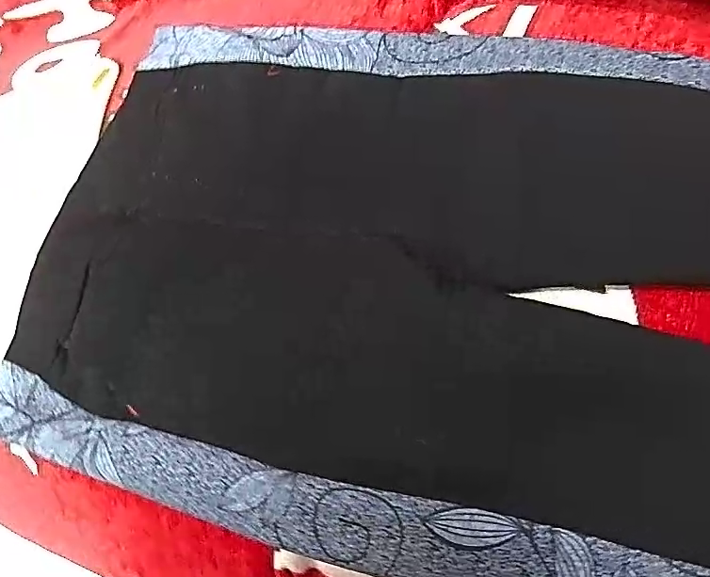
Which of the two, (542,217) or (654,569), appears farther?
(542,217)

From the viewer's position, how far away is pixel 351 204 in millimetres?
357

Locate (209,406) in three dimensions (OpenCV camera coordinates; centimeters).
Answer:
(-8.6, 6.6, 32.6)

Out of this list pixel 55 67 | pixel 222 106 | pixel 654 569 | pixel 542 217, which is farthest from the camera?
pixel 55 67

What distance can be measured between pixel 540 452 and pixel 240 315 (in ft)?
0.616

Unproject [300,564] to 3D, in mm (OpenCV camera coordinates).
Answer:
(-36, 166, 323)

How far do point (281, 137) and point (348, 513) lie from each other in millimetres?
251

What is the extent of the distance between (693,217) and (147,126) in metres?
0.389

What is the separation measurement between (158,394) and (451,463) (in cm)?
18.1

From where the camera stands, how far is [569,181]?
1.078 ft

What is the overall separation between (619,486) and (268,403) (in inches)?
7.68

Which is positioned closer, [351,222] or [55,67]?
[351,222]

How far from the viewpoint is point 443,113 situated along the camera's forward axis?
1.231 ft

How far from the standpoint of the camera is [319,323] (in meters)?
0.328

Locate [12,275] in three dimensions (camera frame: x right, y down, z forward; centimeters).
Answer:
(-28.8, -2.7, 42.8)

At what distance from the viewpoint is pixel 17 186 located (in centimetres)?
46.2

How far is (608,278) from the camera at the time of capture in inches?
11.82

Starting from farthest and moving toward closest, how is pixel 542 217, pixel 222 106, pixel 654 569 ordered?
pixel 222 106 > pixel 542 217 > pixel 654 569

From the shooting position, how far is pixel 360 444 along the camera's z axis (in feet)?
0.980

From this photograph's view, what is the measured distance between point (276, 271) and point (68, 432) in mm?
175

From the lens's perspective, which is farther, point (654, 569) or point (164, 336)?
point (164, 336)

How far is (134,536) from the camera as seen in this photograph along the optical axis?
1.180 feet

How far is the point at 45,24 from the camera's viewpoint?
1.849 ft
